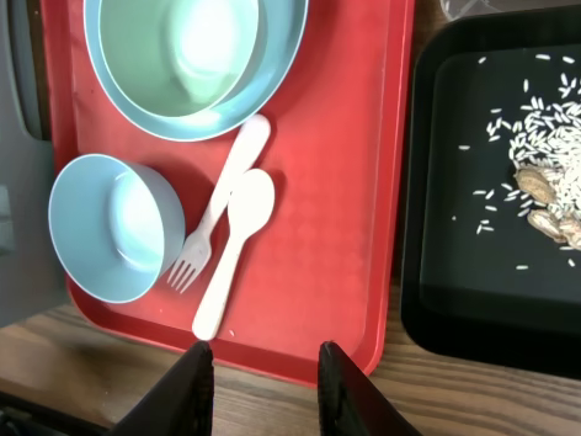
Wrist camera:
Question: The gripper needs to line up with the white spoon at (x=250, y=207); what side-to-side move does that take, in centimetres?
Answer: left 1.2 cm

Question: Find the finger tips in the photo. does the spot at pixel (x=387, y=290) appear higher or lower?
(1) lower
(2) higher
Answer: (2)

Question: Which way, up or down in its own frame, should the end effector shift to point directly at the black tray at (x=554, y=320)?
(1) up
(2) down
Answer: (2)

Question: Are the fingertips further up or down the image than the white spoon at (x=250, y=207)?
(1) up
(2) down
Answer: (2)

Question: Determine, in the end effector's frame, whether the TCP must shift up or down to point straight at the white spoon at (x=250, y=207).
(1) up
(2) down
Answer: (2)

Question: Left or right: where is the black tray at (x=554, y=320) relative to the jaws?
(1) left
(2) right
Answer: (2)

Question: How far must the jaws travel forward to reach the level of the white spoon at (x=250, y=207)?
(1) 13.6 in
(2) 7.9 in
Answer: (2)

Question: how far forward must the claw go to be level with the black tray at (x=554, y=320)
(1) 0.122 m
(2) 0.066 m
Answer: (1)

